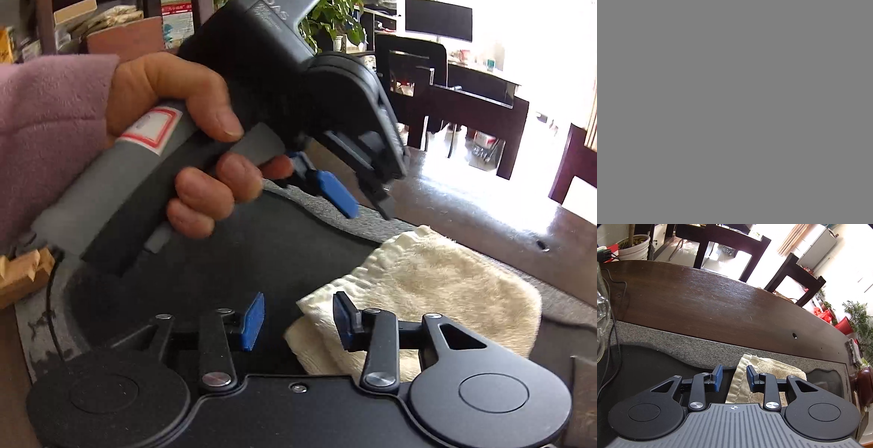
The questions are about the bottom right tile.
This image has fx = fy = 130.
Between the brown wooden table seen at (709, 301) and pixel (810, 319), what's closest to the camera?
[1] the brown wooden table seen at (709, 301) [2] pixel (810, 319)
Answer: [1] the brown wooden table seen at (709, 301)
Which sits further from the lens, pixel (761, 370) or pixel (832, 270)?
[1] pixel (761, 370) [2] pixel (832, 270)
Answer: [2] pixel (832, 270)
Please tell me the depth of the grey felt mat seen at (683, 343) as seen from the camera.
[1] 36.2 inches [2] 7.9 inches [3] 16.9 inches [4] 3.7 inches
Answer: [2] 7.9 inches
